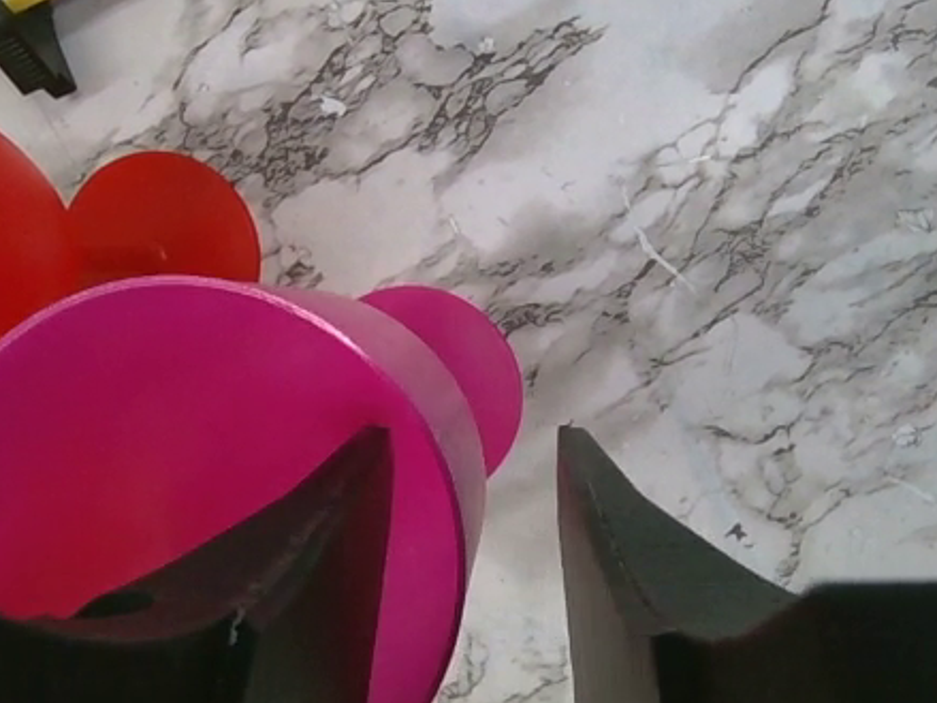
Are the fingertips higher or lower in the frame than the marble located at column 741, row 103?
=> Lower.
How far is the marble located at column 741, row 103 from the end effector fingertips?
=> 0.17 meters.
